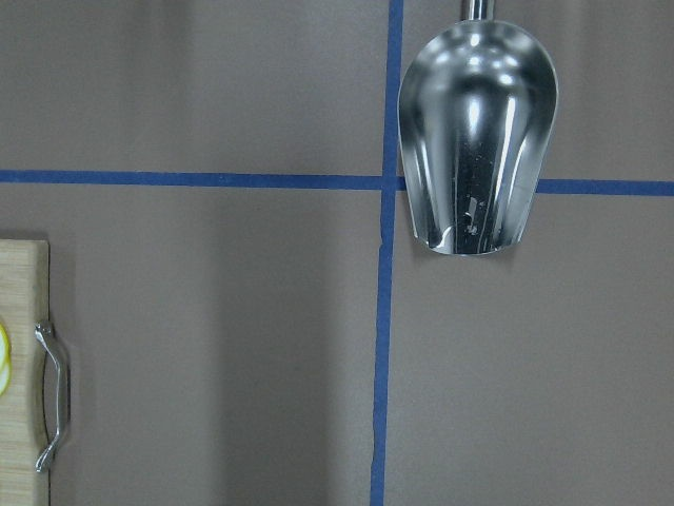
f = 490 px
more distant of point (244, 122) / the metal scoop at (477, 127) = Point (244, 122)
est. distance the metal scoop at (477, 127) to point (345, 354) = 7 inches
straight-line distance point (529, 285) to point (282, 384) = 8 inches
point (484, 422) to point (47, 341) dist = 13 inches
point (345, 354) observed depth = 14 inches
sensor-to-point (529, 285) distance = 13 inches
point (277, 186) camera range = 14 inches
